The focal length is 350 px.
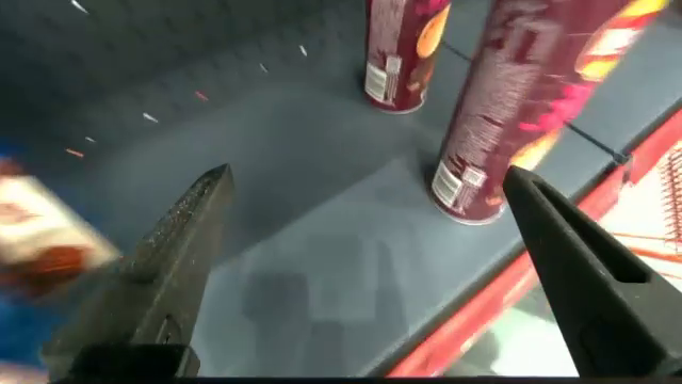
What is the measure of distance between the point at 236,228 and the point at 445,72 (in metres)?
0.28

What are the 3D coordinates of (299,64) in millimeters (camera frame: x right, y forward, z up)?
(-44, 374, 141)

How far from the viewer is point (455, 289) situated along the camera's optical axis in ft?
0.80

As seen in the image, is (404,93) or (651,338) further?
(404,93)

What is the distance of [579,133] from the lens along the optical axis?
0.34 metres

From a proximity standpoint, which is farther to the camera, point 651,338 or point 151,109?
point 151,109

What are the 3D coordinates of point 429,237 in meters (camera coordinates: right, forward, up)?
(0.068, 0.266, -0.032)

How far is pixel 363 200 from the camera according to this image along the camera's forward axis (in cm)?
28.2

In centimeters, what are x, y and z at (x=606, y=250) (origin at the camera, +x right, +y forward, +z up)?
(6.6, 8.5, -1.4)

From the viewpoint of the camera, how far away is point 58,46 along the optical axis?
0.810ft

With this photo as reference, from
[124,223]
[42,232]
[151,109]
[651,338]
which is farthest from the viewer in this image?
[151,109]

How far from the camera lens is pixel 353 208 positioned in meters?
0.28

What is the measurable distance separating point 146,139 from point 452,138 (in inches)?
10.30

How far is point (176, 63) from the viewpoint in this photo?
0.31m

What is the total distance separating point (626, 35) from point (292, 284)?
221mm

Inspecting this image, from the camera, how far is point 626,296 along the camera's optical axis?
0.236 ft

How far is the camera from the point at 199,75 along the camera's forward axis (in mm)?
324

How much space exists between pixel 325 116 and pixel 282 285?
0.546 feet

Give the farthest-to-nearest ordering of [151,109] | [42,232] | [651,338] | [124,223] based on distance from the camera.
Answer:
[151,109] > [124,223] > [42,232] > [651,338]

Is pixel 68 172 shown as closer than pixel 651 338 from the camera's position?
No

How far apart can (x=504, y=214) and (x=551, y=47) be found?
0.531ft

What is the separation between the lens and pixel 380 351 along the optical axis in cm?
22.0

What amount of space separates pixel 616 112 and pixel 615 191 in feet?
0.35
